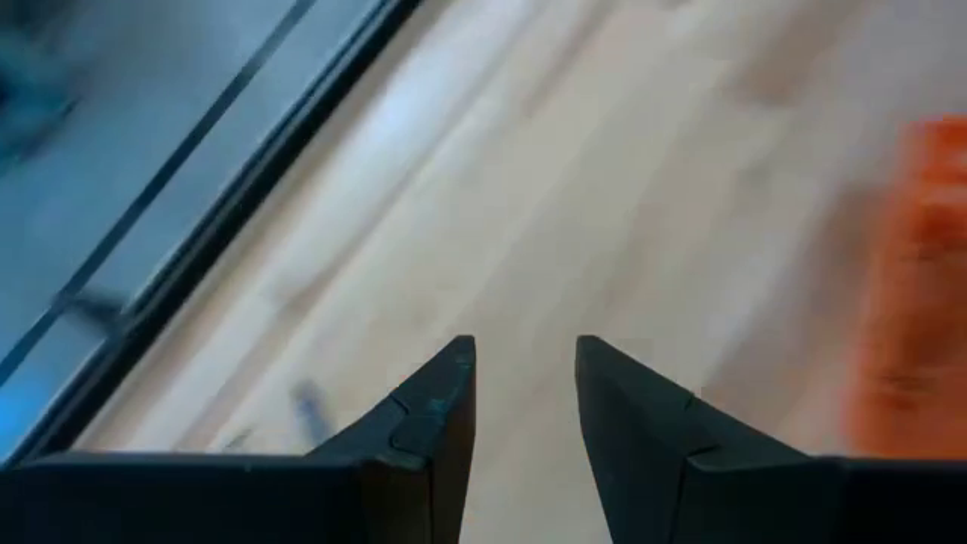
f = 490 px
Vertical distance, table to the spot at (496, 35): 0 cm
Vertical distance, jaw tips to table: 17 cm
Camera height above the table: 28 cm
